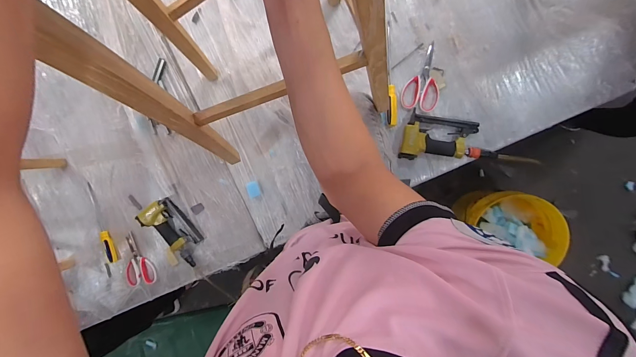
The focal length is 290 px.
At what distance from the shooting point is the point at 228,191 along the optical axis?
2.991 feet

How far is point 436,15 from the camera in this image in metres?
0.79

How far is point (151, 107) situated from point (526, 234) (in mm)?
1244

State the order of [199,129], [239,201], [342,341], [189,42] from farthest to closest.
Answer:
[239,201] → [189,42] → [199,129] → [342,341]

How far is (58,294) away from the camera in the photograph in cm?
17.7

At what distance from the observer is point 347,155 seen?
35.4cm

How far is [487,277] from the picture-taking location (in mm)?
208

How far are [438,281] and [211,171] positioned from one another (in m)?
0.82

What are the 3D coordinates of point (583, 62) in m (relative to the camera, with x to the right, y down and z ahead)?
(0.689, -0.301, 0.754)

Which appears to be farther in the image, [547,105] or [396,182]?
[547,105]

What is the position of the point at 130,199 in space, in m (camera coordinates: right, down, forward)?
(-0.636, 0.073, 0.964)

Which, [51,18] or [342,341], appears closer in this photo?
[342,341]

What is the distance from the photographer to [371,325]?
217 millimetres

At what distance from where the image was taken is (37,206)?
3.456 feet

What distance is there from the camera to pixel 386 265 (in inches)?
10.46

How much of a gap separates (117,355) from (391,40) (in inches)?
93.36

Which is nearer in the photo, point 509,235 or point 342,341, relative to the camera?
point 342,341

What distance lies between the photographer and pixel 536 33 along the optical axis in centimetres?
75.9

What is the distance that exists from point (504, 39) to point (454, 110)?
0.22 meters

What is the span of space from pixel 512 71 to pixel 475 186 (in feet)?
2.46

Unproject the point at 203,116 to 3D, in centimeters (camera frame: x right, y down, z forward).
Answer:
(-23.0, -12.4, 57.4)

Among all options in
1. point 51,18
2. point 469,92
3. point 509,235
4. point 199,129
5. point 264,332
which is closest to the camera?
point 264,332

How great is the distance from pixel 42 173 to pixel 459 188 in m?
1.73
